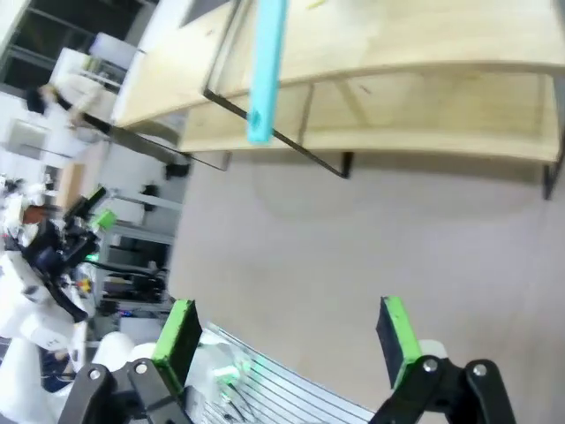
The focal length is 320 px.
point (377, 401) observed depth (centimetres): 50.7
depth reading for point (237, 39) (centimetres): 38.8
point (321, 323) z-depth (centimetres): 62.1
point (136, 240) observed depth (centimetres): 244.4
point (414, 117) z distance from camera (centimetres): 40.2
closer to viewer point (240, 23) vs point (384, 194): point (240, 23)
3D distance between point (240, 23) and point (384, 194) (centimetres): 39.3
